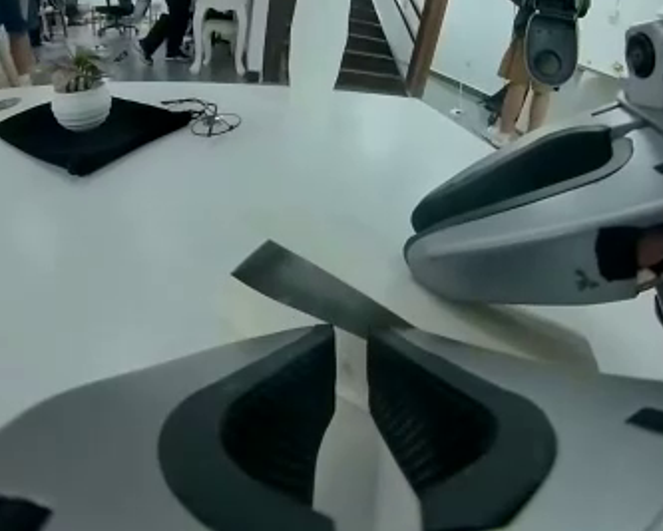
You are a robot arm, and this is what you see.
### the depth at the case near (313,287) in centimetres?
16.6 centimeters

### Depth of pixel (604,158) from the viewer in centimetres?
9.1 centimeters

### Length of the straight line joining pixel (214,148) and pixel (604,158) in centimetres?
28.5 centimeters

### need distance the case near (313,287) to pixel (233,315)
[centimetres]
4.4 centimeters

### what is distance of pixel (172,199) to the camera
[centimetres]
19.6 centimeters

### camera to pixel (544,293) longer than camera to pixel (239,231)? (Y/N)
N

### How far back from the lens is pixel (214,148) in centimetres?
25.6 centimeters

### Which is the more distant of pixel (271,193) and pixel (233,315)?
pixel (271,193)

